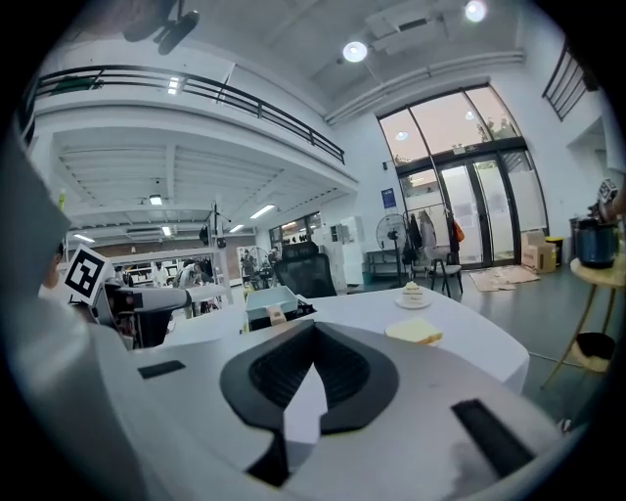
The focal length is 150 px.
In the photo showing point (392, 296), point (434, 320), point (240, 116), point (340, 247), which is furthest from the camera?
point (340, 247)

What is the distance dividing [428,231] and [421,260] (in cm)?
66.1

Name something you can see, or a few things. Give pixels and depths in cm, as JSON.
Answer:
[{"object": "pan", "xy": [269, 296], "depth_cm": 57.5}]

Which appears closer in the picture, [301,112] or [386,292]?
[386,292]

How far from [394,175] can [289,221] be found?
376.6cm

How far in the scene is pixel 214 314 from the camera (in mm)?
721

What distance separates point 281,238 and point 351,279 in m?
3.012

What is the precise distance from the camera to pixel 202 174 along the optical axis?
222.5 centimetres

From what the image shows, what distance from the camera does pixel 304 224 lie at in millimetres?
5352

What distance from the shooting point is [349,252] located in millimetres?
3537

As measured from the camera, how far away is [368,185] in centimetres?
355.9

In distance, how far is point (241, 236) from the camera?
4662 millimetres

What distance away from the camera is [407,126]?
2.820 m

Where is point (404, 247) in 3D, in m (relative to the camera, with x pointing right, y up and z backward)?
(2.060, -0.043, -2.996)

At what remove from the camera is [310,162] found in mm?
2429

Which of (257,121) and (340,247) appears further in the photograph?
(340,247)

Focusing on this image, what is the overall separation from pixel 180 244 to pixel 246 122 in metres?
5.294

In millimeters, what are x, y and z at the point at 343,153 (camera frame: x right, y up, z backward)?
(920, 2727, -3899)
